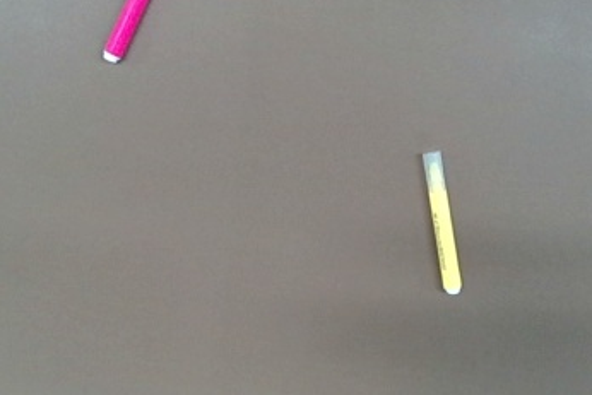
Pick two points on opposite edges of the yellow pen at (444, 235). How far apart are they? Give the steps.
True size ≈ 13.2 cm
Endpoints: (431, 152), (453, 292)
Size in pixels = √((453 − 431)² + (292 − 152)²) = 142 px
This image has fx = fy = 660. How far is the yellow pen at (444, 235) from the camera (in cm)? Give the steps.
Depth = focal length × true size / size in pixels = 660 × 13.2 / 142 = 61.4 cm
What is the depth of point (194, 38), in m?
0.574
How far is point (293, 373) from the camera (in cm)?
63.1
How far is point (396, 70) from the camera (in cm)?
57.6
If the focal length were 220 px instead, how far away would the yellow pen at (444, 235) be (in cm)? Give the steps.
Depth = focal length × true size / size in pixels = 220 × 13.2 / 142 = 20.5 cm
